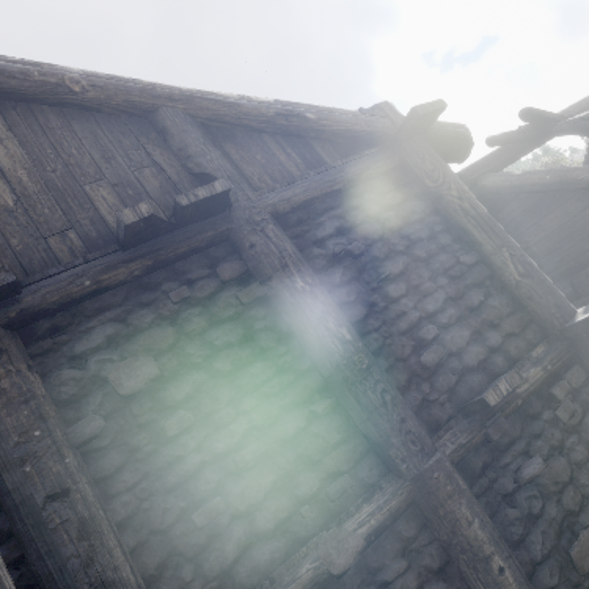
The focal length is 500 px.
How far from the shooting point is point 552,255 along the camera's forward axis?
29.0 ft

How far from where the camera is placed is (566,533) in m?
4.47

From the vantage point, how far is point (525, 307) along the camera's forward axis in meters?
5.38

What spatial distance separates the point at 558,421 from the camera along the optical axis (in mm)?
4908

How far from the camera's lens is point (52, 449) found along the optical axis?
3854 millimetres

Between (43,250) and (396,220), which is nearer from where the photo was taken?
(43,250)

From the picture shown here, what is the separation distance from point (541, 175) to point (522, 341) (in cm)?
429

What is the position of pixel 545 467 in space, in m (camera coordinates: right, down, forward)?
(2.33, 1.59, 4.57)

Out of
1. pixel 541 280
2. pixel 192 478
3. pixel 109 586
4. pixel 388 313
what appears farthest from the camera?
pixel 541 280

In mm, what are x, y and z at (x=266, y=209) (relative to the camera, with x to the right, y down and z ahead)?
(-263, -863, 5033)

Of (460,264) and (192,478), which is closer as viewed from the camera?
(192,478)

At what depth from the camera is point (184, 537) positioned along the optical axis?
391 centimetres

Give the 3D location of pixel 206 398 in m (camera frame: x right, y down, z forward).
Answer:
(-0.70, 0.83, 4.33)

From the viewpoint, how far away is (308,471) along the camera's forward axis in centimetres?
424

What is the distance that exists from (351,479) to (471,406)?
1266mm

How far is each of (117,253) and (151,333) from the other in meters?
0.76

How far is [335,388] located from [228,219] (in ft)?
6.18

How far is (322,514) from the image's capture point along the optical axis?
4132mm

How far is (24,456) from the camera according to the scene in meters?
3.79

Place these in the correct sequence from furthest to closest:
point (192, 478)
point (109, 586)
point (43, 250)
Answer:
1. point (43, 250)
2. point (192, 478)
3. point (109, 586)

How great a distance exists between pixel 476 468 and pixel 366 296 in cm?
187

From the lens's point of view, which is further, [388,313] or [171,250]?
[388,313]

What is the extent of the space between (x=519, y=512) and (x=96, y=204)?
15.4 feet
